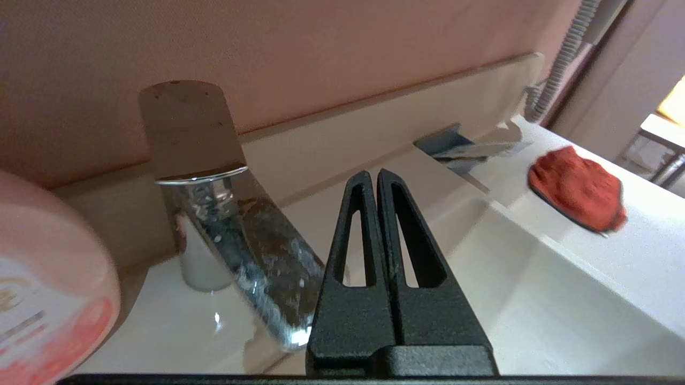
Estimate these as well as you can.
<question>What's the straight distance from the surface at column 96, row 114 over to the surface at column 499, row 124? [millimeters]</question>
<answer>596 millimetres.</answer>
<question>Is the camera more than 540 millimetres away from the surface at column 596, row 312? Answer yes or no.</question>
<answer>No.</answer>
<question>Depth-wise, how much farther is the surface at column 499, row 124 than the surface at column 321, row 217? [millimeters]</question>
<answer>253 millimetres.</answer>
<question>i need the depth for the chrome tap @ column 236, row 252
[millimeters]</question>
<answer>165 millimetres.</answer>
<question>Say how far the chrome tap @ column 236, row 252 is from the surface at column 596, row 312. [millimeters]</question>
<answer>361 millimetres.</answer>
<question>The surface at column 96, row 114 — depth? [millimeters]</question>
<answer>216 millimetres.</answer>
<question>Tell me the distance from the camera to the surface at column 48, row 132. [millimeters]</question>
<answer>206 millimetres.</answer>
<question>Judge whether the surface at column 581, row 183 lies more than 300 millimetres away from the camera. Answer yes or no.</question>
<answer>Yes.</answer>
